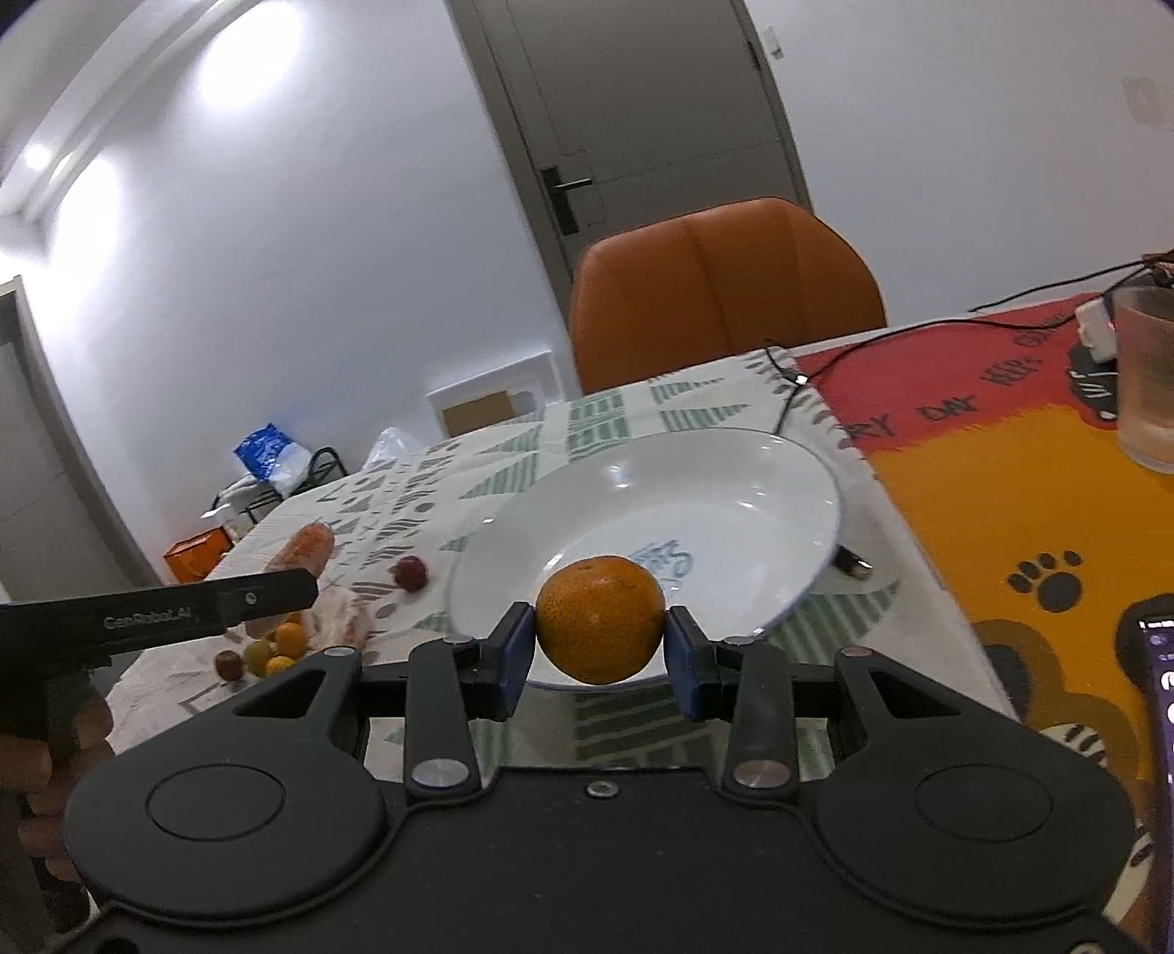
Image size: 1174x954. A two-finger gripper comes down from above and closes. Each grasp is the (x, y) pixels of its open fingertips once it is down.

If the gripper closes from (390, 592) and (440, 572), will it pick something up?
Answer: Yes

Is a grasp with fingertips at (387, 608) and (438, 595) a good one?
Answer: No

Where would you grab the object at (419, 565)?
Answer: [[374, 592], [457, 567]]

